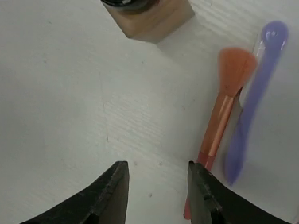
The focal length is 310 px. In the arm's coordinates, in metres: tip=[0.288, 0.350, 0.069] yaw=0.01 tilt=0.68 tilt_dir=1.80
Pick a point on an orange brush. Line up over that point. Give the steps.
Orange brush: at (219, 111)
Going straight down, the gripper lands at: (174, 138)
Offset right in the picture: about 0.029 m
Offset up in the picture: about 0.019 m
Picture right, in the arm's axes = (cos(yaw), sin(yaw)) = (cos(0.01), sin(0.01)) = (1.000, 0.010)
Picture up, in the arm's axes = (-sin(yaw), cos(yaw)) = (-0.010, 1.000)
Move = offset right * picture right + offset up * picture up = 0.029 * (1.000, 0.010) + 0.019 * (-0.010, 1.000) = (0.029, 0.019) m
Goal = tip + move = (0.288, 0.350) + (0.029, 0.019) = (0.317, 0.369) m
Distance to move = sqrt(0.029^2 + 0.019^2) = 0.035 m
Already lined up (within 0.02 m)? 0.035 >= 0.02, so no
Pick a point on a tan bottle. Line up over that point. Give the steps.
Tan bottle: at (145, 2)
Going straight down, the gripper lands at: (174, 138)
Offset right in the picture: about -0.001 m
Offset up in the picture: about 0.072 m
Picture right, in the arm's axes = (cos(yaw), sin(yaw)) = (cos(0.01), sin(0.01)) = (1.000, 0.010)
Picture up, in the arm's axes = (-sin(yaw), cos(yaw)) = (-0.010, 1.000)
Move = offset right * picture right + offset up * picture up = -0.001 * (1.000, 0.010) + 0.072 * (-0.010, 1.000) = (-0.002, 0.072) m
Goal = tip + move = (0.288, 0.350) + (-0.002, 0.072) = (0.286, 0.422) m
Distance to move = sqrt((-0.002)^2 + 0.072^2) = 0.072 m
Already lined up (within 0.02 m)? 0.072 >= 0.02, so no
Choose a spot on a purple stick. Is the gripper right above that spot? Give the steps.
Purple stick: at (247, 114)
Going straight down, the gripper lands at: (174, 138)
Offset right in the picture: about 0.046 m
Offset up in the picture: about 0.017 m
Picture right, in the arm's axes = (cos(yaw), sin(yaw)) = (cos(0.01), sin(0.01)) = (1.000, 0.010)
Picture up, in the arm's axes = (-sin(yaw), cos(yaw)) = (-0.010, 1.000)
Move = offset right * picture right + offset up * picture up = 0.046 * (1.000, 0.010) + 0.017 * (-0.010, 1.000) = (0.046, 0.017) m
Goal = tip + move = (0.288, 0.350) + (0.046, 0.017) = (0.334, 0.367) m
Distance to move = sqrt(0.046^2 + 0.017^2) = 0.049 m
Lined up (within 0.02 m)? 0.049 >= 0.02, so no
